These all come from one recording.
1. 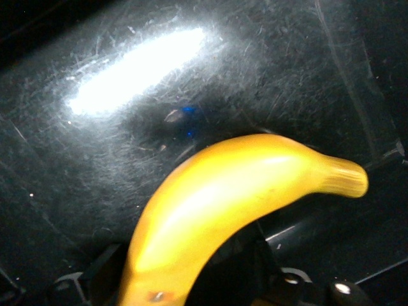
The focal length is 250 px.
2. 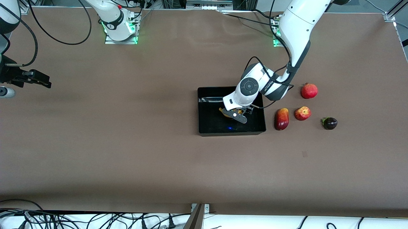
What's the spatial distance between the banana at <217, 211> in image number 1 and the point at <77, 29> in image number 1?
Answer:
10.9 centimetres
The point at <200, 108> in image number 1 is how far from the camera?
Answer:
12.8 centimetres
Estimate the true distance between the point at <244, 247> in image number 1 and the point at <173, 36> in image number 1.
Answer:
12.3 centimetres
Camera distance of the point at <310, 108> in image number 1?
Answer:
13.1 centimetres
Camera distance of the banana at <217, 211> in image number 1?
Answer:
10.5 centimetres
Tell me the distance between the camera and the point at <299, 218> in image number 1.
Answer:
14.5 centimetres
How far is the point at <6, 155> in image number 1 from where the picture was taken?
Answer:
13.1 centimetres
